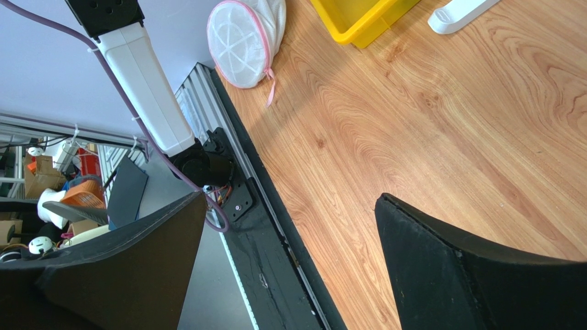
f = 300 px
<question>For alignment with the yellow bin at <353, 31>, would you move the gripper left or right?</question>
<answer>Right.</answer>
<question>how far do the fingers have to go forward to get to the yellow bin at <353, 31>
(Unit: cm)</question>
<answer>30.7 cm.</answer>
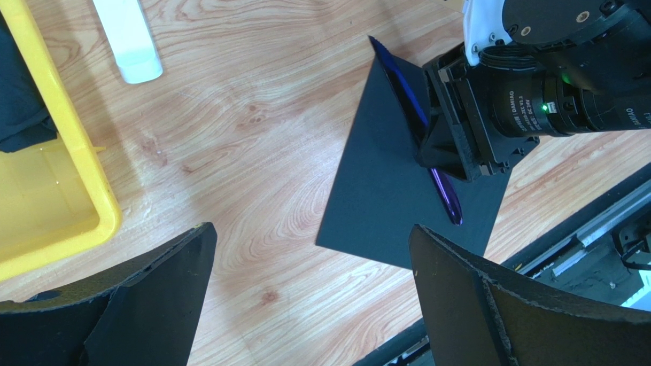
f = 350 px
<question>For alignment with the yellow bin at <44, 213>, would you move the gripper left or right?</question>
<answer>Left.</answer>
<question>how far do the fingers have to go forward to get to the dark cloth at <8, 115>
(Unit: cm)</question>
<answer>10.4 cm.</answer>
